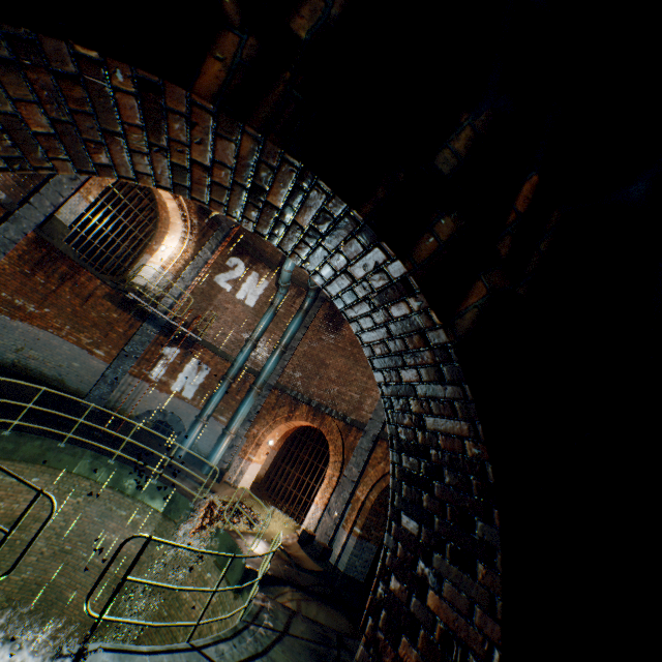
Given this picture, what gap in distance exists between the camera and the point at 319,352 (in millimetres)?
15758

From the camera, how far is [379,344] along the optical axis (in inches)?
70.8

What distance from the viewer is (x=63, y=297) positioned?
11430mm

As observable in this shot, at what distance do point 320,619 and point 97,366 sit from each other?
11381 mm

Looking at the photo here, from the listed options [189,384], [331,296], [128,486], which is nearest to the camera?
[331,296]

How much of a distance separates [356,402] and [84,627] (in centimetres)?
1083

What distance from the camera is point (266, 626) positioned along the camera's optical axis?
6.23 metres

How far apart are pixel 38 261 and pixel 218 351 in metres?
6.95

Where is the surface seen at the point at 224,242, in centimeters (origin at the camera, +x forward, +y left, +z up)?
(1505, 482, 402)

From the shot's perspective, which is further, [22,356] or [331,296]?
[22,356]

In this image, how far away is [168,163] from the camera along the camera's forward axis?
1452 millimetres

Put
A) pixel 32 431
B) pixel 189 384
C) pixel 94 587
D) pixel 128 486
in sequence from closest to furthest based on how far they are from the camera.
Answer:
pixel 94 587 → pixel 32 431 → pixel 128 486 → pixel 189 384

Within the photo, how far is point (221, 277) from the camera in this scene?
15.5 meters

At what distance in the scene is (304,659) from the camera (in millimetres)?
5898

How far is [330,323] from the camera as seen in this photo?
1630 centimetres

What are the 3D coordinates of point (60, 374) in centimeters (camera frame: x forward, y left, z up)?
(1193, 975, -158)

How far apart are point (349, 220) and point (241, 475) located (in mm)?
14708

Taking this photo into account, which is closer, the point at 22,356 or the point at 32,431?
the point at 32,431

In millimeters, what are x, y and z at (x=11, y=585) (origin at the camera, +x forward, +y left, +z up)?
(9188, 8857, -7077)

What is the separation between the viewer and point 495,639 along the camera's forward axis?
1.22 metres

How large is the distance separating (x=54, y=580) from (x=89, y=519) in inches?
67.8

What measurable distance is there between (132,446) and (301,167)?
14092mm

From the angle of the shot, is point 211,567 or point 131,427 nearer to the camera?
point 211,567
